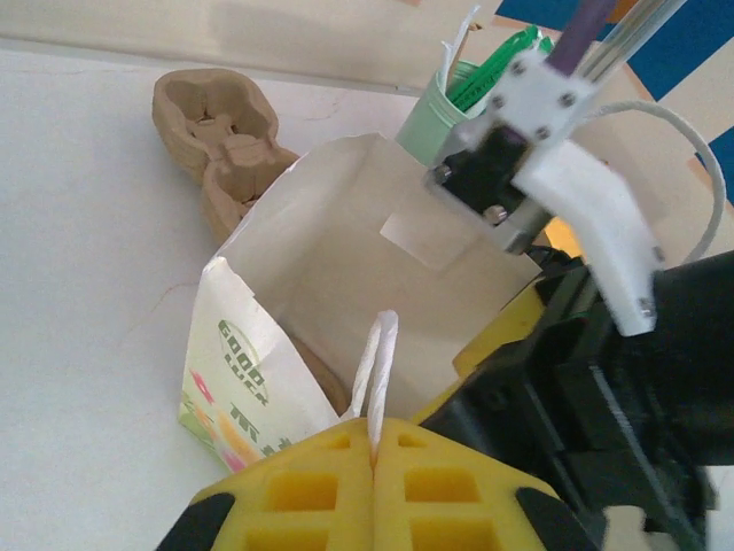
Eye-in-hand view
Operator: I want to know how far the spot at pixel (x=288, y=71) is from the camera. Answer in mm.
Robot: 641 millimetres
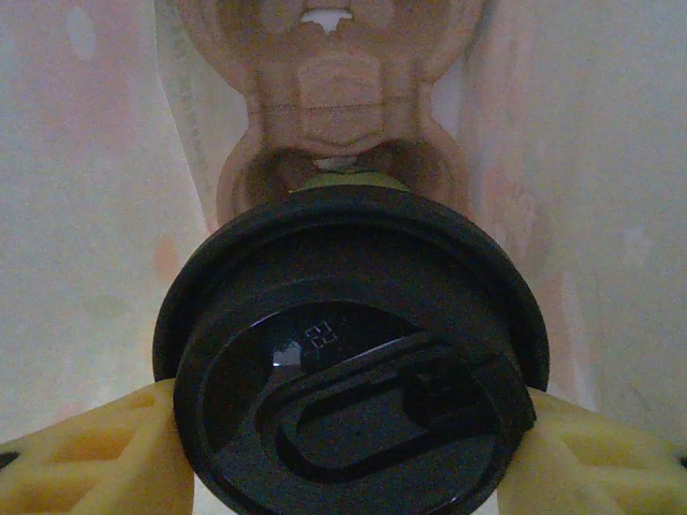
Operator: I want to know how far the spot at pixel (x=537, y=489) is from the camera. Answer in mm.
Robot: 74 millimetres
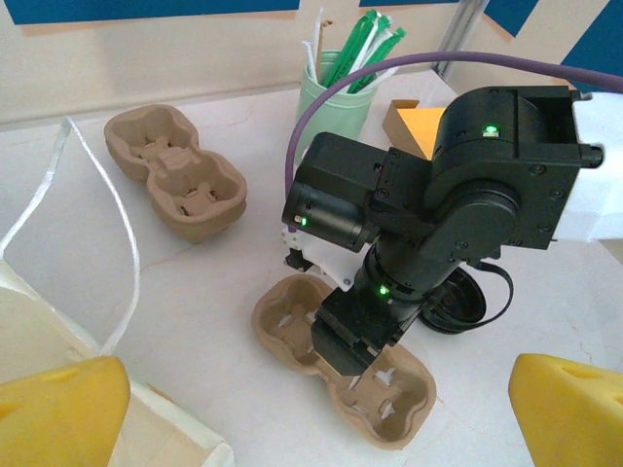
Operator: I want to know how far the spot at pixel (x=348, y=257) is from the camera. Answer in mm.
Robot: 336 millimetres
